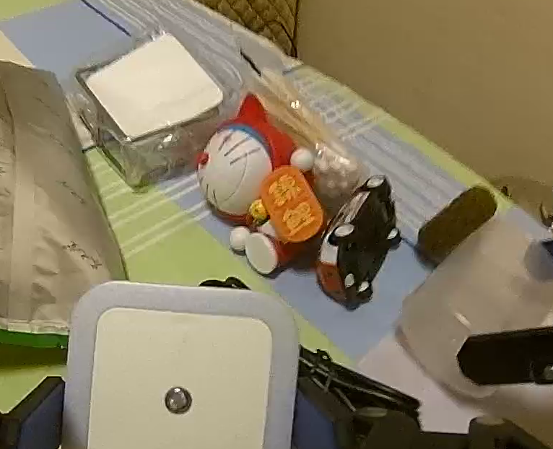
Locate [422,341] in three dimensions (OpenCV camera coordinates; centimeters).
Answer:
(5.9, 4.6, 20.7)

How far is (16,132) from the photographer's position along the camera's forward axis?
0.197 meters

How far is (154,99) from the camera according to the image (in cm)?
25.4

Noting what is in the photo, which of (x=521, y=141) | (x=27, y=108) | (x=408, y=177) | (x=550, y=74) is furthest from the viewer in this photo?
(x=521, y=141)

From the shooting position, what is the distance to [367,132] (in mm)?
326

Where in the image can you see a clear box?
(151, 103)

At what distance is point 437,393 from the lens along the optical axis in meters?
0.205

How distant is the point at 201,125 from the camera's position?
24.9cm

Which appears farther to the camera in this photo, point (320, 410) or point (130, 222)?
point (130, 222)

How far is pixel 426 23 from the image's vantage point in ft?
2.553

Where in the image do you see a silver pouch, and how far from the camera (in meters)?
(14, 232), 0.173 meters

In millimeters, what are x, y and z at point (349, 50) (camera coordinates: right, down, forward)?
(134, -301, 902)

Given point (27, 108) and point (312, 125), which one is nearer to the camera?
point (27, 108)

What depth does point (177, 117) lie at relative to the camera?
24.9cm

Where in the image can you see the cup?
(469, 298)

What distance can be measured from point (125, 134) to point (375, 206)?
119 millimetres

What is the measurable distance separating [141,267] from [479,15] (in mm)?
688

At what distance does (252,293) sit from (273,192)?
0.264 ft

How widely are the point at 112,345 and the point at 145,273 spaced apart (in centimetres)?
8.7

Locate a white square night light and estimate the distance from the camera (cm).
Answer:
(180, 398), 13.3 cm

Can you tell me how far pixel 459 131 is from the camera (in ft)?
2.695
